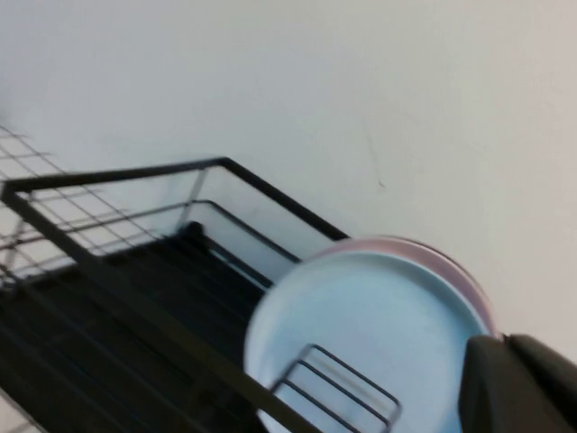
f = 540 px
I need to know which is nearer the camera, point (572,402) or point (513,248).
point (572,402)

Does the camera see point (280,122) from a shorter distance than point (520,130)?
No

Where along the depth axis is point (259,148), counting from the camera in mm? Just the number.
518

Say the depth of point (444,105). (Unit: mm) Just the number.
446

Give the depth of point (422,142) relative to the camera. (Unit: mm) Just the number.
459

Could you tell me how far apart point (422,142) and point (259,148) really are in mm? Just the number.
152

